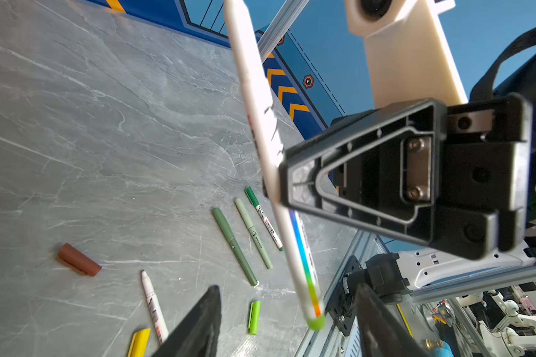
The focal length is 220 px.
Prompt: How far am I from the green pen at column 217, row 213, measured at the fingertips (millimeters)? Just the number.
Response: 303

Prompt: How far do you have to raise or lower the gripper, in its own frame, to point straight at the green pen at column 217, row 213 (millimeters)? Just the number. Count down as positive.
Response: 135

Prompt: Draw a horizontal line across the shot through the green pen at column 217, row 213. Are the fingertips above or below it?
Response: below

